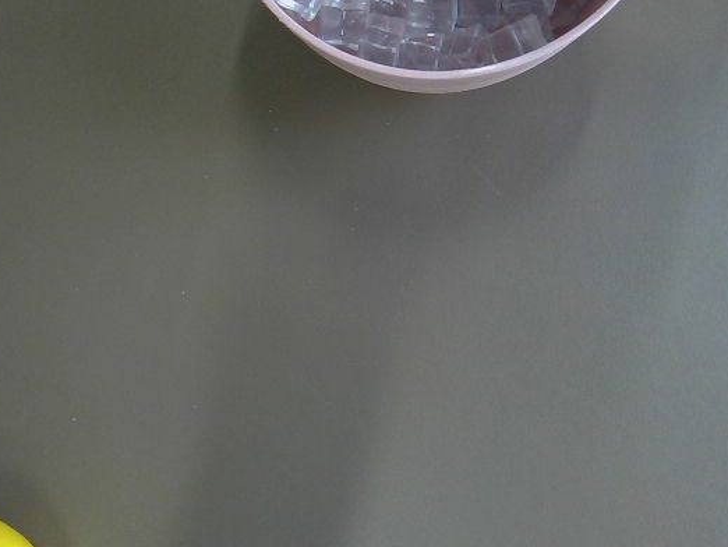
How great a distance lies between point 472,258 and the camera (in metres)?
0.356

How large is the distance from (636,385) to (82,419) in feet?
1.001

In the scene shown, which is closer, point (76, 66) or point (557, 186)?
point (557, 186)

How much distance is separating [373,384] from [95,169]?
0.205m

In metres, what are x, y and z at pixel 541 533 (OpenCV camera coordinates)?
(0.093, 0.136, 0.341)

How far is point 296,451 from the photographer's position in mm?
356

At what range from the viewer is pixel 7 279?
1.239 feet

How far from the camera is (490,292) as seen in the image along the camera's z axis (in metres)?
0.353

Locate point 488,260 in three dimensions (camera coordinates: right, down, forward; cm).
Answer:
(6.9, -0.7, 35.5)

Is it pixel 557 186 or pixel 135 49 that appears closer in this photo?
pixel 557 186

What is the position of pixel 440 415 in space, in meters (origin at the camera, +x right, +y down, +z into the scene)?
(0.041, 0.076, 0.351)

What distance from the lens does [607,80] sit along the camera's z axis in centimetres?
35.7

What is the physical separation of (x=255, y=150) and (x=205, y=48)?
70 millimetres

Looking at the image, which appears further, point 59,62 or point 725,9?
point 59,62

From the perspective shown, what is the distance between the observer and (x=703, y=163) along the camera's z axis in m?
0.349

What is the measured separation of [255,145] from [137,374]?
14.7 cm

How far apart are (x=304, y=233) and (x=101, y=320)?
128mm

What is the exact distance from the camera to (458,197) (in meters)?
0.359

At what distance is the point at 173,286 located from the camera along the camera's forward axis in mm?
369

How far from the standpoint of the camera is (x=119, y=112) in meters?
0.380

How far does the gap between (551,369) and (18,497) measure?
30.6 centimetres
